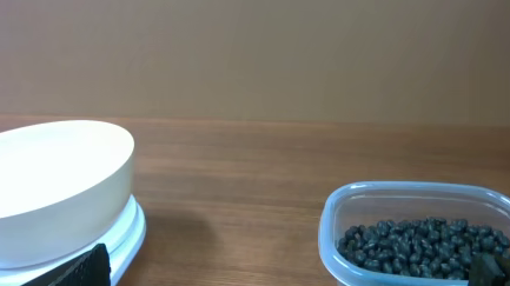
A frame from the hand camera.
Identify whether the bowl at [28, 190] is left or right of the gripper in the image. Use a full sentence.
Horizontally, the bowl at [28, 190] is offset from the gripper to the left.

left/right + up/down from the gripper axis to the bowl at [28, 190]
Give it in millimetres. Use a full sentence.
Aligning the claw with the bowl at [28, 190] in the gripper's frame takes 268 millimetres left and 140 millimetres down.

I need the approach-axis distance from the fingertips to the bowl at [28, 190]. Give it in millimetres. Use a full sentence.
Projected onto the approach axis, the distance from the fingertips to the bowl at [28, 190] comes to 246 millimetres.

